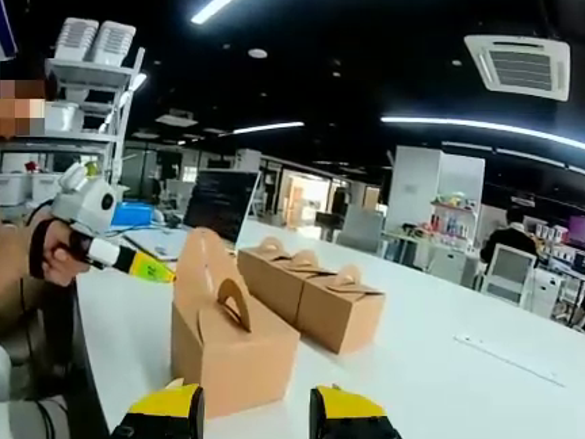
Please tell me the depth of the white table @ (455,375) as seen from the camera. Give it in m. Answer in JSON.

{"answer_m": 0.34}

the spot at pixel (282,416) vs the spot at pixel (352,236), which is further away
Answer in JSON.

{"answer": "spot at pixel (352,236)"}

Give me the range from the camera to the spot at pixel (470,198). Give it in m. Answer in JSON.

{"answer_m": 3.48}

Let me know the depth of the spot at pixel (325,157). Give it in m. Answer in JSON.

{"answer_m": 5.65}

